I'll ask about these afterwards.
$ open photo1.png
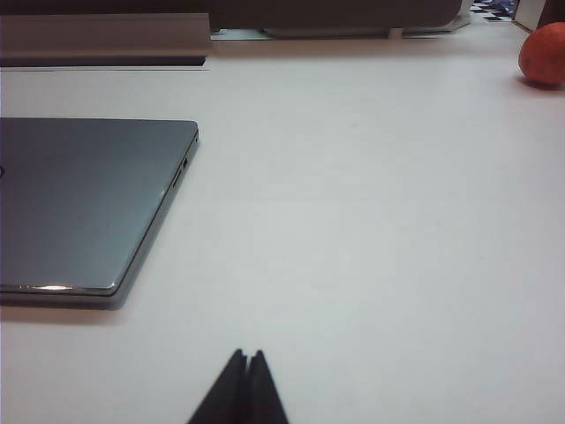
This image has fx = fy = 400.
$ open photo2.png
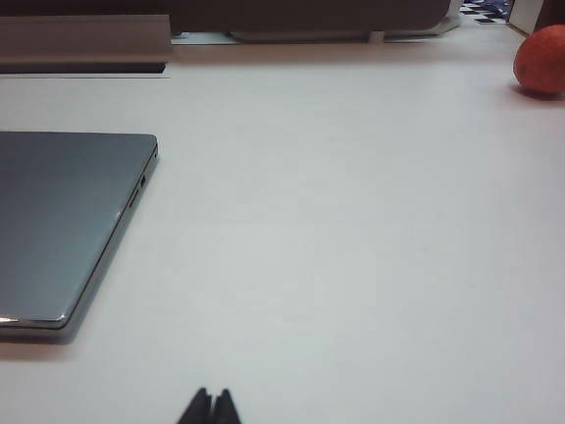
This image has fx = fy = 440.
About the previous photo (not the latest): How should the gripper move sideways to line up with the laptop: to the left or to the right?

Left.

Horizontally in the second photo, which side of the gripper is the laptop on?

Left.

